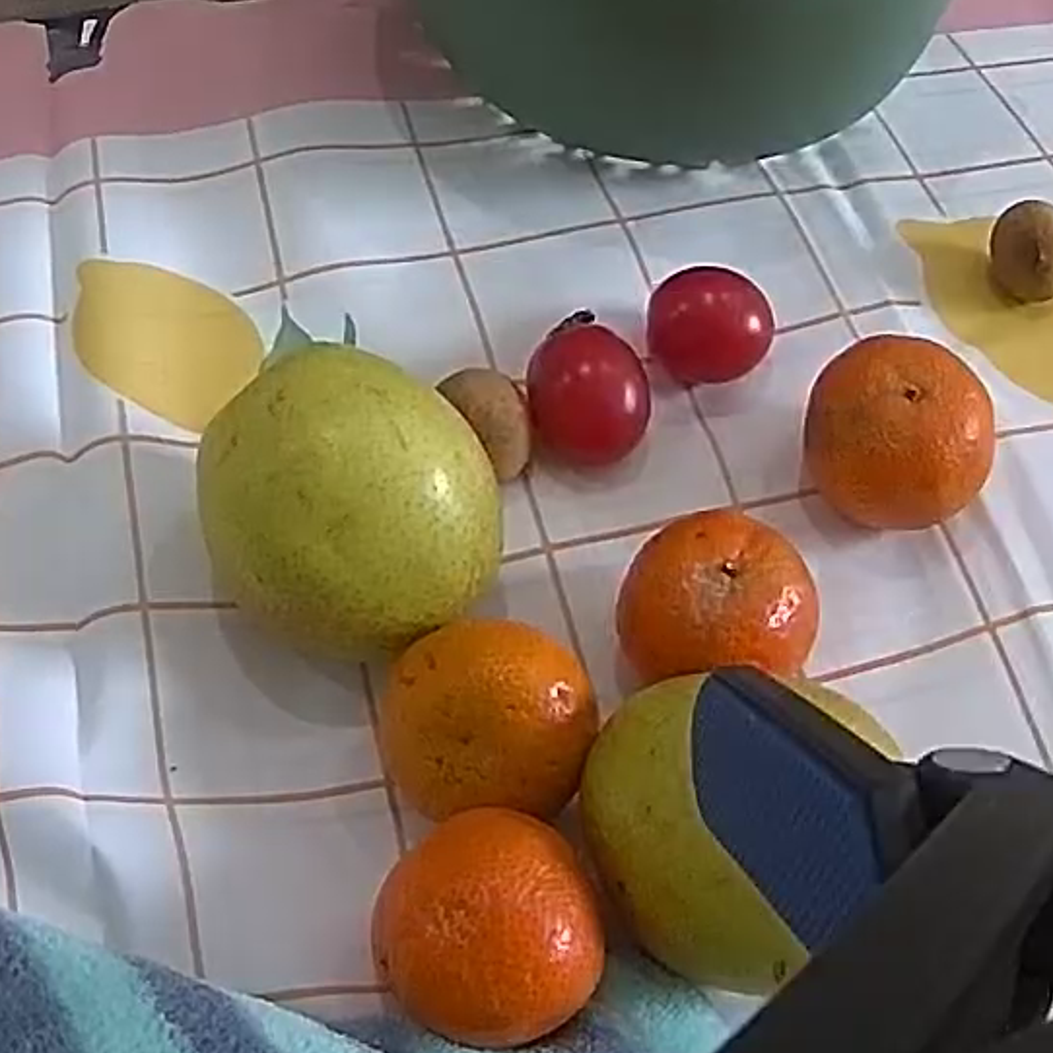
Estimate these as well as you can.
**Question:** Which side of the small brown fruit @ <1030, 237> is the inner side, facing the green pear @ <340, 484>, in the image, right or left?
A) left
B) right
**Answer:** A

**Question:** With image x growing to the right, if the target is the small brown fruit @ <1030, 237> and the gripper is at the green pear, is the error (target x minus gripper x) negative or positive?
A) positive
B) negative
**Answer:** A

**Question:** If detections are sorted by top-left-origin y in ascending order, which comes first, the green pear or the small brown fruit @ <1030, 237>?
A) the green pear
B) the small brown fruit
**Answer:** B

